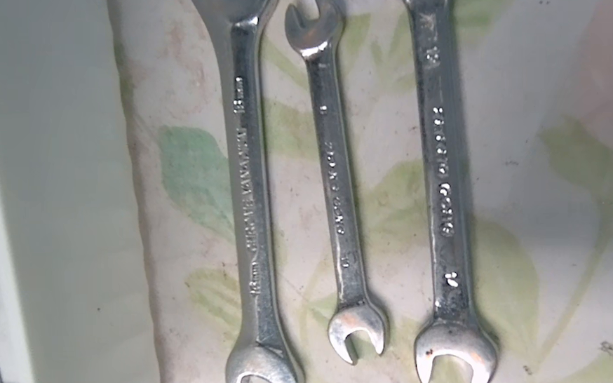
distance camera to pixel (468, 184): 158 millimetres
pixel (137, 76) observed depth: 212 millimetres
pixel (324, 287) observed depth: 182 millimetres
closer one (pixel (534, 6), pixel (298, 277)): pixel (534, 6)
distance camera to pixel (70, 257): 163 millimetres
